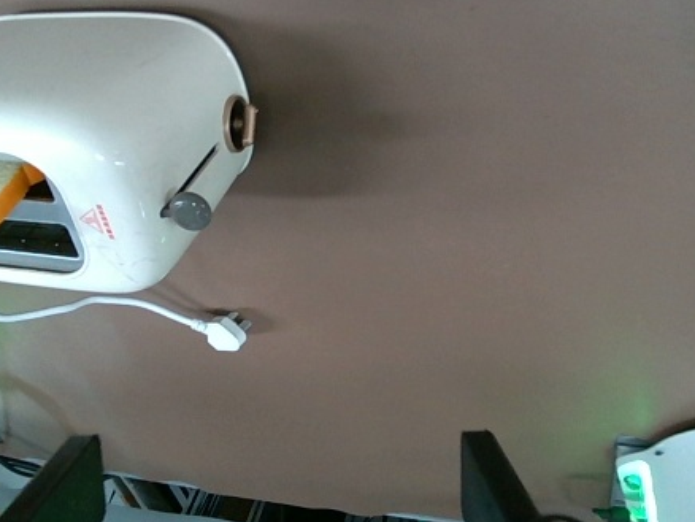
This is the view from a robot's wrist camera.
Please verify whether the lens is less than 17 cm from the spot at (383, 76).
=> No.
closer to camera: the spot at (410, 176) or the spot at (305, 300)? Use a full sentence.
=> The nearer to the camera, of the spot at (410, 176) and the spot at (305, 300), is the spot at (410, 176).
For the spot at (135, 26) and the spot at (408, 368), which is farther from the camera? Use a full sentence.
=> Depth comparison of the spot at (135, 26) and the spot at (408, 368): the farther is the spot at (408, 368).
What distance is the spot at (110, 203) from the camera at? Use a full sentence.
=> Looking through the camera, the spot at (110, 203) is about 32.0 cm away.
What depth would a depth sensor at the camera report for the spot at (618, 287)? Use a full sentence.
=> Along the camera's viewing axis, the spot at (618, 287) is 48.3 cm out.
